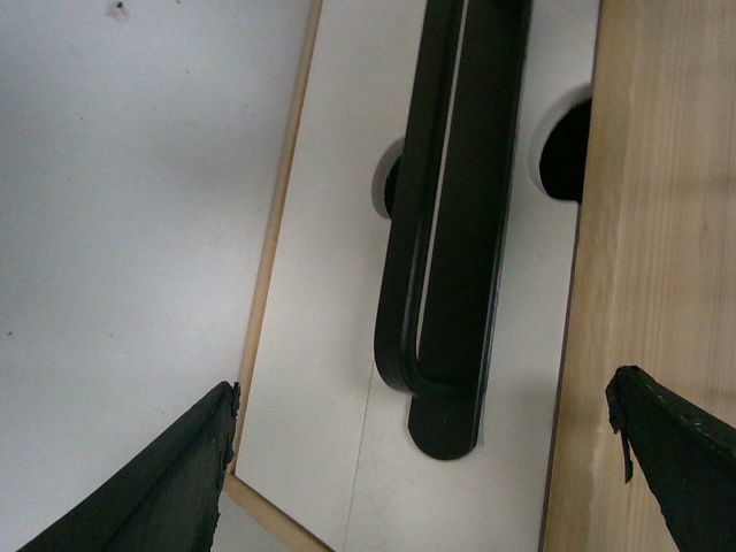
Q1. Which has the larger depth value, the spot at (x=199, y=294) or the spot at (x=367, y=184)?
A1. It's the spot at (x=199, y=294).

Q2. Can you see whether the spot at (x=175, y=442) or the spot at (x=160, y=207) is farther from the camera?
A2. The spot at (x=160, y=207).

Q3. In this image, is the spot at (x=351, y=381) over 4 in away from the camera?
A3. Yep

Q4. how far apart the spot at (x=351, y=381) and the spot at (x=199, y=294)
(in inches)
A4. My estimate is 5.1 in.

